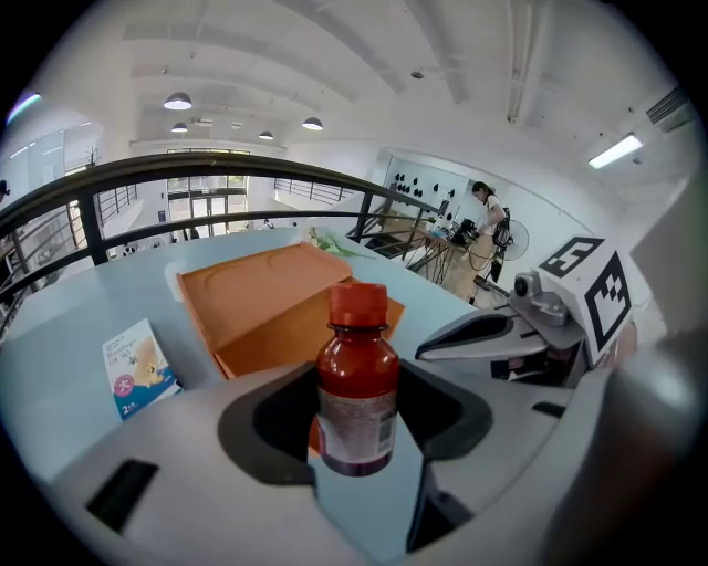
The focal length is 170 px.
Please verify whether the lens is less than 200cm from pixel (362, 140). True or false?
False
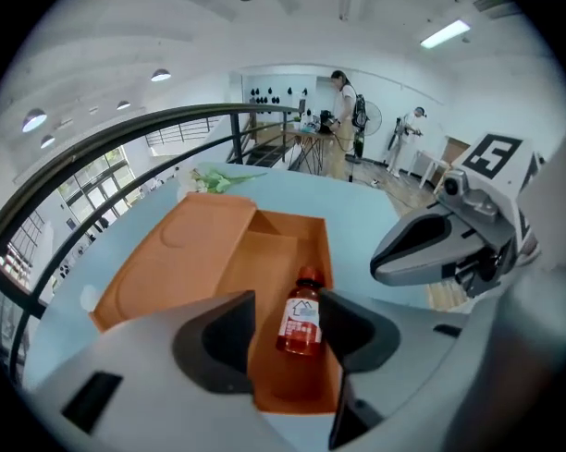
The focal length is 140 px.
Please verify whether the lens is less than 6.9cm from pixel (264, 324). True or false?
False
